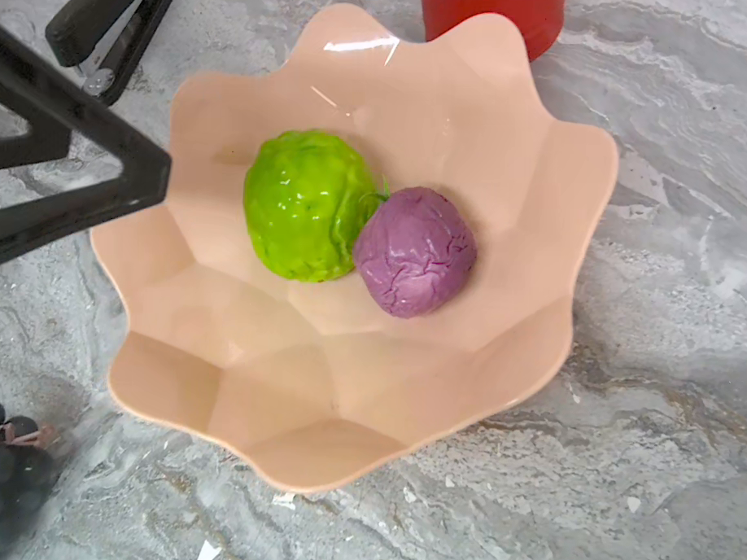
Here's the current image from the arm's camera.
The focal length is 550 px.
Along a one-metre shelf, which could you line up more of, end to end: the salmon-pink fruit bowl near (277, 365) or the purple fruit near (413, 254)?
The purple fruit
If the salmon-pink fruit bowl near (277, 365) were tagged 'large' and the purple fruit near (413, 254) tagged 'small', would the tags be wrong?
No
